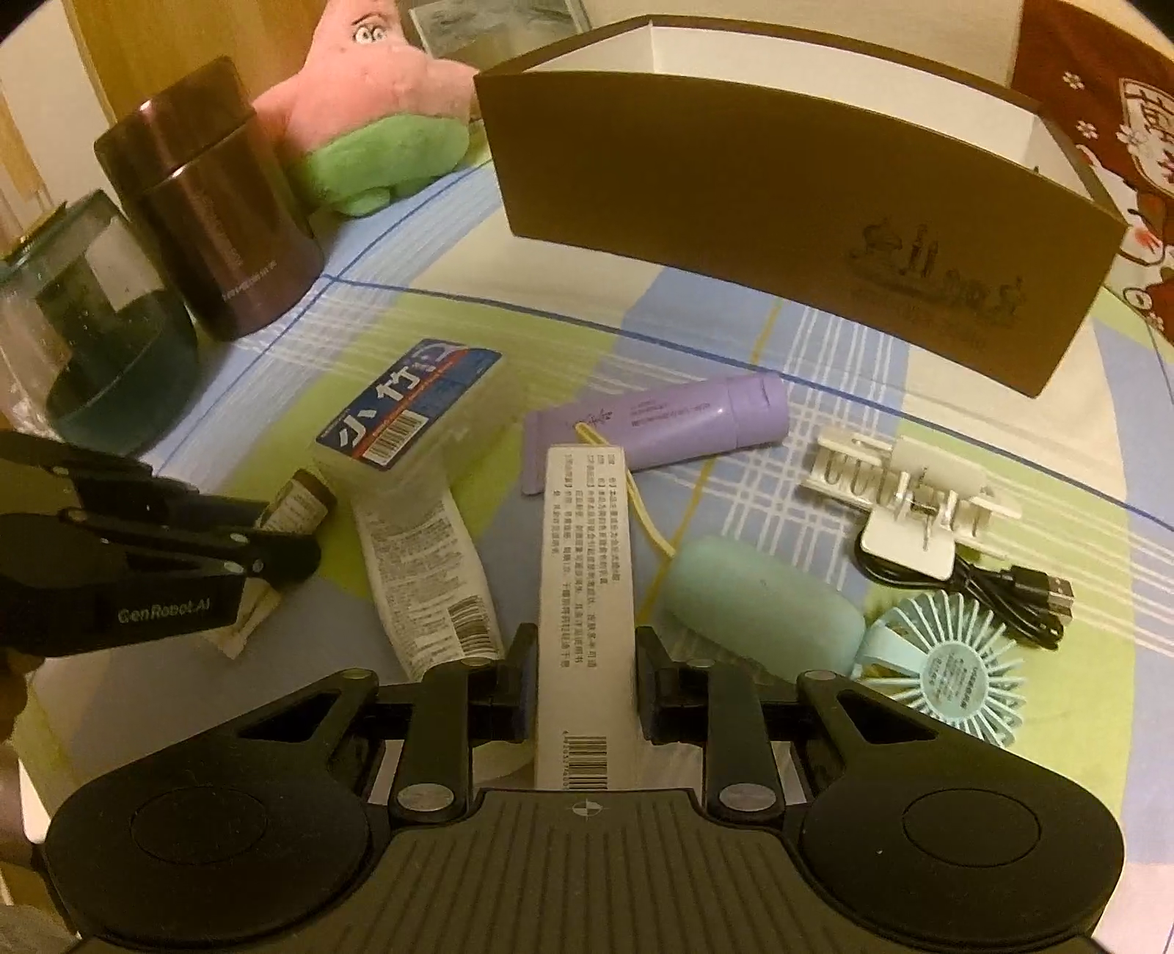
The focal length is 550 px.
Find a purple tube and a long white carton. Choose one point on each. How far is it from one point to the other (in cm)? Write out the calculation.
Purple tube: pixel (683, 423), depth ~ 21.2 cm
Long white carton: pixel (585, 580), depth ~ 14.0 cm
Difference across the image ~ 6.5 cm
Depth difference = 21.2 - 14.0 = 7.2 cm
Straight-line distance = sqrt(difference across the image**2 + depth difference**2) = sqrt(6.5**2 + 7.2**2) = 9.7 cm
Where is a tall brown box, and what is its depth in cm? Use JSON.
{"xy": [771, 243], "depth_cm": 24.6}
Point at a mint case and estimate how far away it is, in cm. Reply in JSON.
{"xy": [764, 610], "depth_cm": 16.0}
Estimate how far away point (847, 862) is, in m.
0.044
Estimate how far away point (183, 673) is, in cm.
19.3
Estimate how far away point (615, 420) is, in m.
0.222
